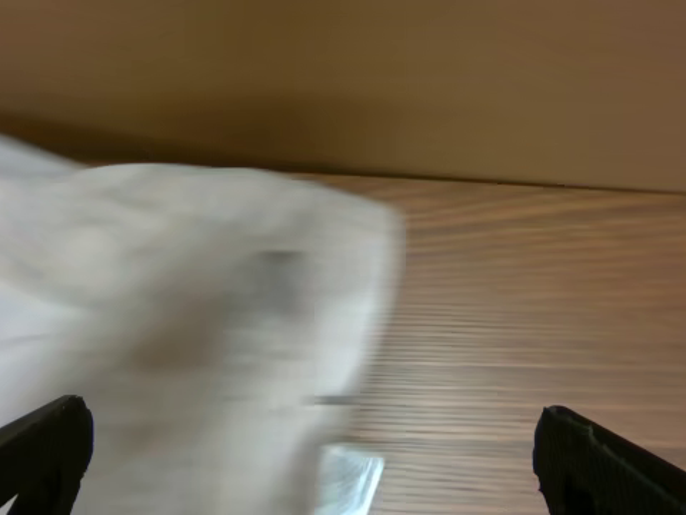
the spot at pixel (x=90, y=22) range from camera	18 cm
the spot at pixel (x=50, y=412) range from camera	8 cm
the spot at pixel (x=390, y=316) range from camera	29 cm
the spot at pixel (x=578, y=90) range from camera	22 cm
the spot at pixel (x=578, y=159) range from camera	28 cm
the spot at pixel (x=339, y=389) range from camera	20 cm
